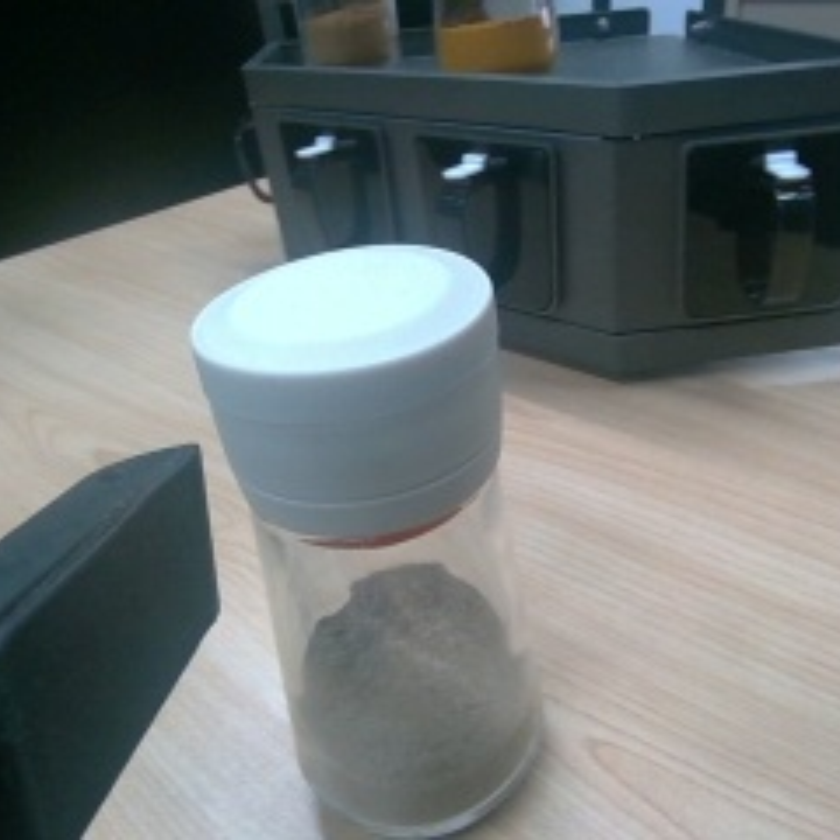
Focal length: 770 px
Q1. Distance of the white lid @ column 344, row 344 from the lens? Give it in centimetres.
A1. 13.6

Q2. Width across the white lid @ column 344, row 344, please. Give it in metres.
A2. 0.054

